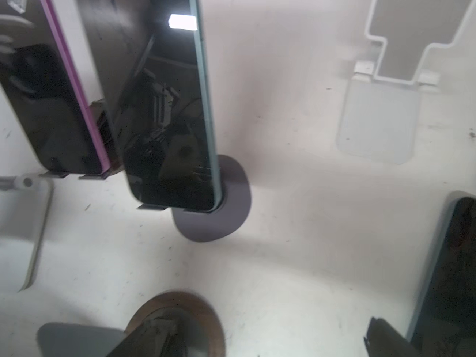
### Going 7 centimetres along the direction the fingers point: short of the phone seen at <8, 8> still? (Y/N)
Y

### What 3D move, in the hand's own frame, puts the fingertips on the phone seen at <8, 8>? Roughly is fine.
It's 18 centimetres left, 12 centimetres up and 15 centimetres forward in the gripper's frame.

